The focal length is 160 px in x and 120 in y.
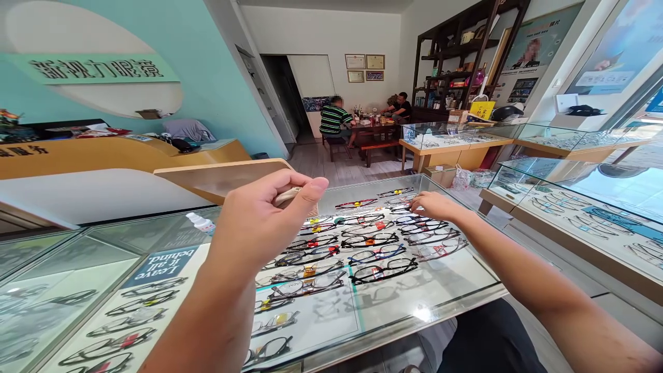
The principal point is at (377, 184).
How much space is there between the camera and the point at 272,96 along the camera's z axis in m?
2.869

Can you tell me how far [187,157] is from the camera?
4.600ft

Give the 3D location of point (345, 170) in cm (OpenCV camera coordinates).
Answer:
(-46.6, -27.3, 240.8)

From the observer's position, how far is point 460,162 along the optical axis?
6.464 feet

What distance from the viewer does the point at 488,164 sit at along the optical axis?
83.21 inches

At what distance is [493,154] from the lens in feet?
6.894

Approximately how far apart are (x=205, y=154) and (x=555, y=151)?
3.154 metres

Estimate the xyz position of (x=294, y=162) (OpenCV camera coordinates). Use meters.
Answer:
(-1.376, -0.497, 2.736)

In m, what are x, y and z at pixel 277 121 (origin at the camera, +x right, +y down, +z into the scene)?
(-1.735, -1.442, 2.845)

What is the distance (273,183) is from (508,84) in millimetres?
2472

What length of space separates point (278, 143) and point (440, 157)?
2.468 m

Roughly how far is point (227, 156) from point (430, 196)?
1.867 meters

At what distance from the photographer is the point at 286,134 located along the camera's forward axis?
3.109 m

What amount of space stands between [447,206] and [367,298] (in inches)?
16.57

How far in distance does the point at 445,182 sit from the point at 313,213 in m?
1.721

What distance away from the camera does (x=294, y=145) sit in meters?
3.636

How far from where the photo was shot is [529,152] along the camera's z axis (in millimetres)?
1805

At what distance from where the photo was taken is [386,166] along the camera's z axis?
2.487m
